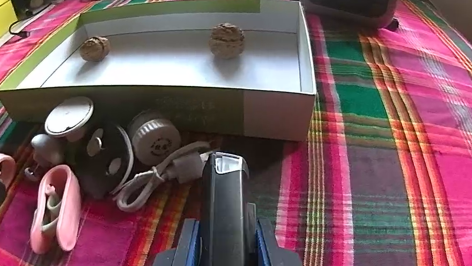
The round white lid is placed, relative to the ribbed grey cap at (x=155, y=136), to the left in this shot.
For horizontal centring in the image, the black disc has to move to the right.
